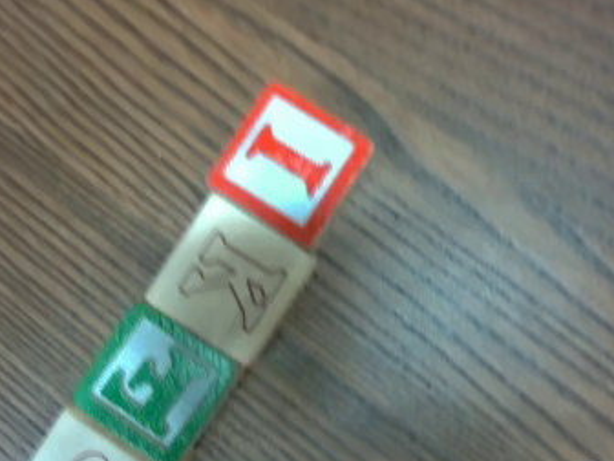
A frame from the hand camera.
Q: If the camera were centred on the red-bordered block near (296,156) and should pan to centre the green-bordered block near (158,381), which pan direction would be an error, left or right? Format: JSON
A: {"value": "right"}
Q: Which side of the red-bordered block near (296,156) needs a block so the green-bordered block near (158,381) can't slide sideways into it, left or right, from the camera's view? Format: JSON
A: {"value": "left"}
